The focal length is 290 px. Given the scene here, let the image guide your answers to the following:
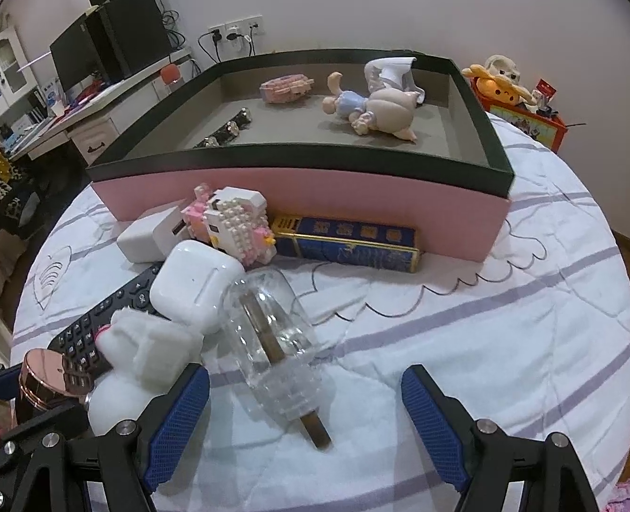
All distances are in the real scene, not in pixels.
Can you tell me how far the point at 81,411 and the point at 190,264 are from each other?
9.3cm

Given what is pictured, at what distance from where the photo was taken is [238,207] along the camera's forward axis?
13.6 cm

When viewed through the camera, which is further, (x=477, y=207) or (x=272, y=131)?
(x=272, y=131)

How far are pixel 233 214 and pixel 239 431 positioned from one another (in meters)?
0.099

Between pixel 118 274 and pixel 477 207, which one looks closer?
pixel 477 207

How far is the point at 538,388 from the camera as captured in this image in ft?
0.318

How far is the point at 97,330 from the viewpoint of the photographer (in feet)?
0.440

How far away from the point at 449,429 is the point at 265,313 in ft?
0.255

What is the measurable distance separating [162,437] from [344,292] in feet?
0.343

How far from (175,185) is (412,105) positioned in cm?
18.5

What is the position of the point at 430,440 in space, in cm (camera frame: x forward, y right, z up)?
(7.6, 3.9, -5.9)

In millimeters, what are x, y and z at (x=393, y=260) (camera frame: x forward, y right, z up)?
(144, 40, -2)

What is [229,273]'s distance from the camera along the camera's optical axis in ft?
0.438

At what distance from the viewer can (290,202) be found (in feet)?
0.499

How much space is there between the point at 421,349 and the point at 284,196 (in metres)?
0.101

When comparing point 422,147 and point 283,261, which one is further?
point 422,147

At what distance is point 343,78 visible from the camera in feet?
0.942

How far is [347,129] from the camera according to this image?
0.239 m

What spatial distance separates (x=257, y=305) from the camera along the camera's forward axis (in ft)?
0.372

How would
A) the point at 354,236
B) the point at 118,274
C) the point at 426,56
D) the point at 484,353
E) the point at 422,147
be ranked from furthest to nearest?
the point at 426,56, the point at 422,147, the point at 118,274, the point at 354,236, the point at 484,353

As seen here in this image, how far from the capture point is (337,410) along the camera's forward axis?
10.7 cm

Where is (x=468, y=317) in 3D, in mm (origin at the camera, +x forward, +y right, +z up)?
(126, 75, -28)

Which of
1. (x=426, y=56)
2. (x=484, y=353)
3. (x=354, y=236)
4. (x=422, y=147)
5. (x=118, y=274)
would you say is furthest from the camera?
(x=426, y=56)
